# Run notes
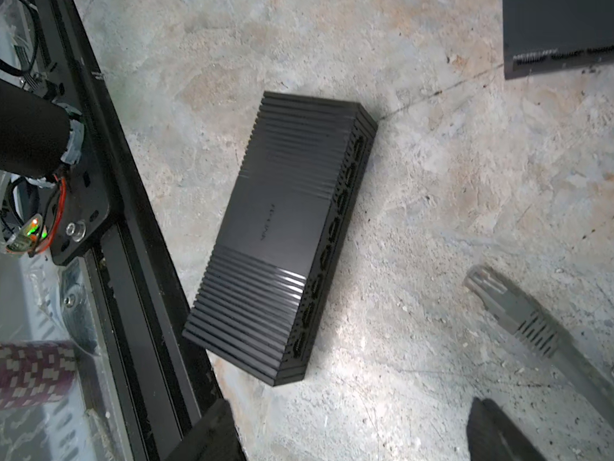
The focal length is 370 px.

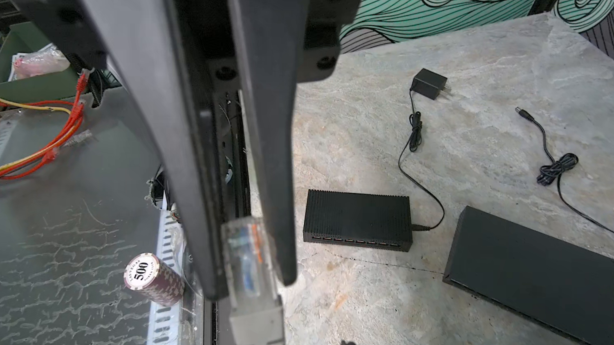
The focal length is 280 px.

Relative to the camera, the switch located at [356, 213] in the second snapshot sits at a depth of 0.374 m.
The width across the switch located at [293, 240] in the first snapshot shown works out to 0.070 m.
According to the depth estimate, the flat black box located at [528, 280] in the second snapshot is 0.312 m from the camera.
